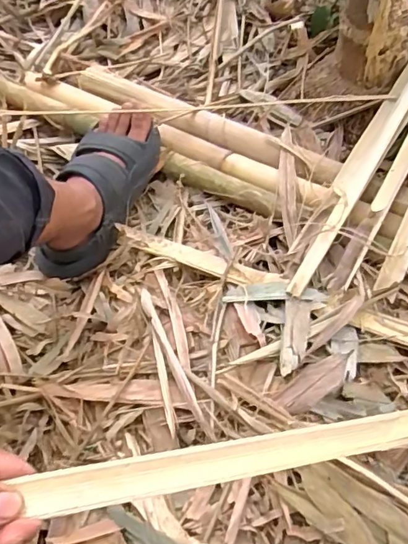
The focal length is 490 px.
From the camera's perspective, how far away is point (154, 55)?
966mm

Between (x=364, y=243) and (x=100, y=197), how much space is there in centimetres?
35.6

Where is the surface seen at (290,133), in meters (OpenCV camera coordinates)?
(0.139, -0.221, 0.756)

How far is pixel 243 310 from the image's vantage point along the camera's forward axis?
614 mm

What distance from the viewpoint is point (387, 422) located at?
38.6 cm

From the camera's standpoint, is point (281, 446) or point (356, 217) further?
point (356, 217)

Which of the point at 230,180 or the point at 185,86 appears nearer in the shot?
the point at 230,180

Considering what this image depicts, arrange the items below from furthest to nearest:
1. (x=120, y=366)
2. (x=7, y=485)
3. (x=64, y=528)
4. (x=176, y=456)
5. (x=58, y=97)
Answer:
(x=58, y=97)
(x=120, y=366)
(x=64, y=528)
(x=176, y=456)
(x=7, y=485)

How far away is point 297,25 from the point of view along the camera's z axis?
0.904 m

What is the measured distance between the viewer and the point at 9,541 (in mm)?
265

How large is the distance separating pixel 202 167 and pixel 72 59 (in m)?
0.395

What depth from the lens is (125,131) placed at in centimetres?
72.6

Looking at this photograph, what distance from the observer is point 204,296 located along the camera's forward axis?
64.1 centimetres

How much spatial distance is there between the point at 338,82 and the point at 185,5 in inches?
18.36

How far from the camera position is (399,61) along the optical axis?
0.691 m

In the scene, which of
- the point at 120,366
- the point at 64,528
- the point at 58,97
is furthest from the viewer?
the point at 58,97

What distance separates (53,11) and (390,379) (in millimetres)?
971

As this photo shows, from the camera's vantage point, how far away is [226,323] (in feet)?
2.048

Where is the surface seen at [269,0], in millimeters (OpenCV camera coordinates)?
(146, -600, 1034)

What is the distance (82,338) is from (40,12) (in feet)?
2.482

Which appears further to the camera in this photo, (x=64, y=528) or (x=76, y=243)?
(x=76, y=243)

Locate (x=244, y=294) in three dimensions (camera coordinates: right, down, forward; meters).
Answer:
(0.054, 0.027, 0.629)

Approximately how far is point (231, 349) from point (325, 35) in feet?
2.044
